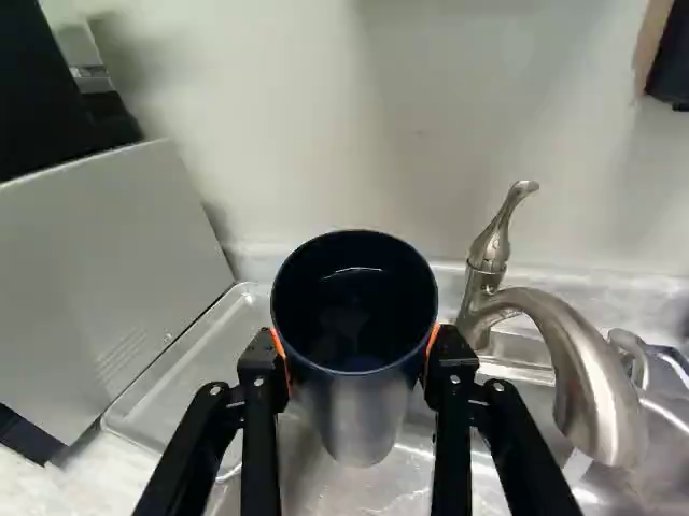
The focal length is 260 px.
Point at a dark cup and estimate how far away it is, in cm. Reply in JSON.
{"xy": [362, 415], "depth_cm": 11.2}
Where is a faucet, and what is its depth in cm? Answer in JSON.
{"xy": [570, 364], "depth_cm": 17.4}
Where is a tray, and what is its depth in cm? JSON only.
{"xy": [194, 371], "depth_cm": 42.6}
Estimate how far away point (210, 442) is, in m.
0.109
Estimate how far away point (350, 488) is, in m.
0.396
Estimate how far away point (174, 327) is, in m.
0.445
